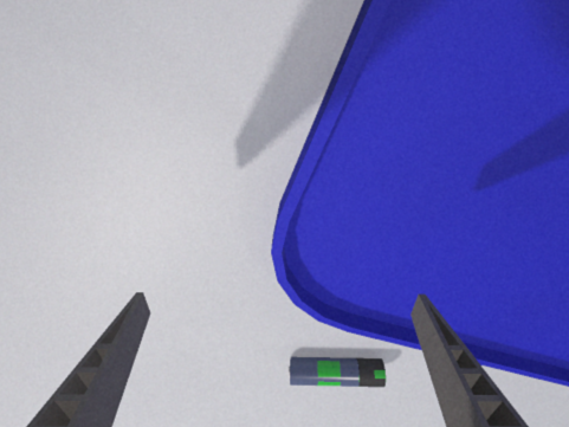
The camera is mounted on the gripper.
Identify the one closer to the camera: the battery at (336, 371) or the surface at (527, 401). battery at (336, 371)
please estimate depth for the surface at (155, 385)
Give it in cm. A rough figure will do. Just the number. 27
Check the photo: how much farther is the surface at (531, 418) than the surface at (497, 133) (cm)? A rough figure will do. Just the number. 15
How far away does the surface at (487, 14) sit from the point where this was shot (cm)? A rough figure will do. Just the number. 10
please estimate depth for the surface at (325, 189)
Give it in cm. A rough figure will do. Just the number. 15
